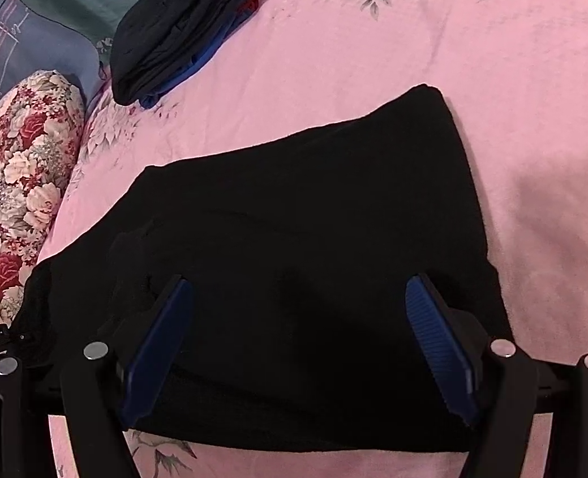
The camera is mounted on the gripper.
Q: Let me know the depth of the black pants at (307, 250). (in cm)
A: 17.7
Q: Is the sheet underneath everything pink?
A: Yes, it's pink.
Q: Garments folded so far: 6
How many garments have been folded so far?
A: 6 garments have been folded so far.
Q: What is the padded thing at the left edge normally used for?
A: It looks like a pillow or cushion, which is normally used for resting your head or leaning on.
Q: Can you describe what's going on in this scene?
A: A large piece of black fabric, which looks like a garment, is spread on a pink surface with some floral print. Folded dark and blue cloth lies near the top, beside a flowery cushion on the left. Gripper fingers with blue pads reach in from the bottom.
